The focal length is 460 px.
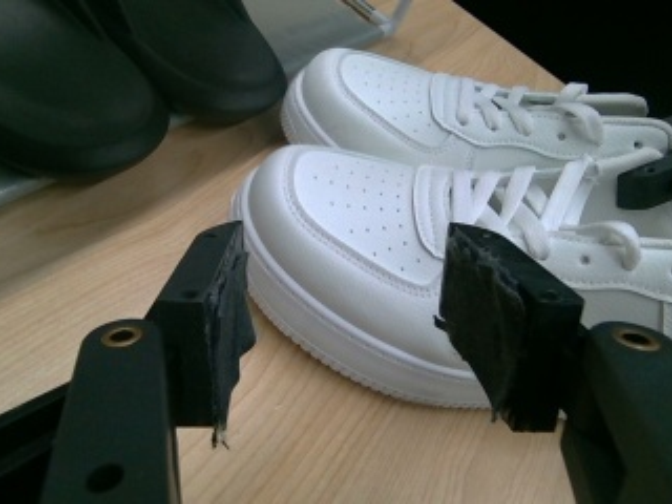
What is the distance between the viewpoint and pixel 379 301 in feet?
0.61

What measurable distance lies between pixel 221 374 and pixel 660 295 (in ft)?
0.62

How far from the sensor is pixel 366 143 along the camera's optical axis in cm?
24.5

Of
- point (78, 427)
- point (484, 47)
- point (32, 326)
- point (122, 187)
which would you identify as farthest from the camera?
point (484, 47)

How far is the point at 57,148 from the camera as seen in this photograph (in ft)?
0.62

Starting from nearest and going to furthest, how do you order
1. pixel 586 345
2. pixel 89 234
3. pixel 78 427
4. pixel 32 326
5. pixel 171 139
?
1. pixel 78 427
2. pixel 586 345
3. pixel 32 326
4. pixel 89 234
5. pixel 171 139

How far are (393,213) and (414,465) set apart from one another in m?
0.11

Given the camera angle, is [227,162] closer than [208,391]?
No

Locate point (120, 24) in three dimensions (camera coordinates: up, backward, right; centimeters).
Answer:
(12.3, -23.7, -11.7)

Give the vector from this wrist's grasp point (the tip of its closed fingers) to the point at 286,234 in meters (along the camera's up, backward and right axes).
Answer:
(0.015, -0.079, -0.022)

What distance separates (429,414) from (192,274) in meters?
0.17

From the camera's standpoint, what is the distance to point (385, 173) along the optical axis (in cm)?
21.1

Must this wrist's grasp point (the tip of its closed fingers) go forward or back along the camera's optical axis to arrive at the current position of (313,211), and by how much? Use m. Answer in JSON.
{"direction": "forward", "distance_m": 0.078}

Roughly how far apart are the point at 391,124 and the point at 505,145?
0.06 metres

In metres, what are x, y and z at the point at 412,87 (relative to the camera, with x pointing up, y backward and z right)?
(0.094, -0.264, 0.043)

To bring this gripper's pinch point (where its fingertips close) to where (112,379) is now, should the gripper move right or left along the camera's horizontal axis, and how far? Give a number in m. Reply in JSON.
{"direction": "left", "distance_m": 0.031}

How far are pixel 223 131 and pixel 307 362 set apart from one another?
0.496 feet

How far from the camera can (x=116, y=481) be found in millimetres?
48

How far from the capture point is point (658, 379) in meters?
0.06

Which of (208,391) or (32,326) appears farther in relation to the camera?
(32,326)

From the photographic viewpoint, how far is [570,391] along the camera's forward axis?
3.07 inches

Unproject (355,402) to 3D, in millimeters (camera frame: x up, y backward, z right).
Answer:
(-69, -211, 9)

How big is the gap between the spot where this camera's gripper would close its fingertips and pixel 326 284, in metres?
0.08

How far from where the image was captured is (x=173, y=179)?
0.24m

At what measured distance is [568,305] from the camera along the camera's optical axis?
0.249 feet

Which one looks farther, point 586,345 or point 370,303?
point 370,303

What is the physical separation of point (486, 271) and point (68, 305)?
0.17 m
